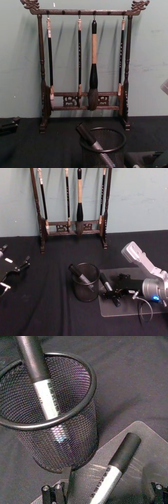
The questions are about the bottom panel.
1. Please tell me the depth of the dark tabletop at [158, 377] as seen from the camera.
Approximately 269 millimetres
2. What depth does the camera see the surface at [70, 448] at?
Approximately 157 millimetres
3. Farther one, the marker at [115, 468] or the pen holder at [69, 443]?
The marker
